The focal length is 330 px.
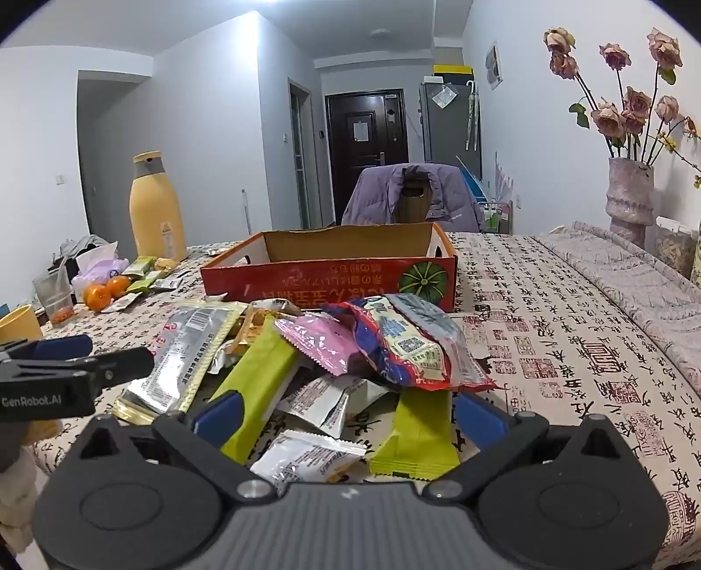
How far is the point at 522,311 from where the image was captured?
37.0 cm

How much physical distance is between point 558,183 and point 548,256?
0.884m

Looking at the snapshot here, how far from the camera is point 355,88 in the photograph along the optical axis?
155.04 inches

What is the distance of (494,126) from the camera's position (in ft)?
6.692

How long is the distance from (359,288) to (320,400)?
180mm

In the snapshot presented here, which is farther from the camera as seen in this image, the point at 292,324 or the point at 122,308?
the point at 122,308

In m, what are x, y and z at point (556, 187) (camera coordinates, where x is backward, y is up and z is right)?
(-1.164, 0.582, 0.918)

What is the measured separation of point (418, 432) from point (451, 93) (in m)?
3.284

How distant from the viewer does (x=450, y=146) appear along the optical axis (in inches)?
107.53

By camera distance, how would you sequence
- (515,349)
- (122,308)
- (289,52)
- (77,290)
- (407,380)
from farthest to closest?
1. (289,52)
2. (77,290)
3. (122,308)
4. (515,349)
5. (407,380)

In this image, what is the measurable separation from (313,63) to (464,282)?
482.8 centimetres

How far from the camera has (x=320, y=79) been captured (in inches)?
154.31

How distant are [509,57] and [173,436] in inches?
90.03

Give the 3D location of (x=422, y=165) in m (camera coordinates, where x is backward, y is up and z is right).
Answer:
(-1.221, 0.624, 0.291)

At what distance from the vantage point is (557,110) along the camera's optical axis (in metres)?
0.983

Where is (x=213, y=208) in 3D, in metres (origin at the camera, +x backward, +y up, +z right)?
(-2.891, 1.065, -1.362)

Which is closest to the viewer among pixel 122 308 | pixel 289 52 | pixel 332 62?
pixel 122 308

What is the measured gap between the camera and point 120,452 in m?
0.056

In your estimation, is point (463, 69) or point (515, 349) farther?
point (463, 69)

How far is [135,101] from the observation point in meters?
2.432

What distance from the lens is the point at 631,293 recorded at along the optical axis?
365 millimetres

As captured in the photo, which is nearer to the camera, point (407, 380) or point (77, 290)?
point (407, 380)

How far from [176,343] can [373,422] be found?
20.6cm
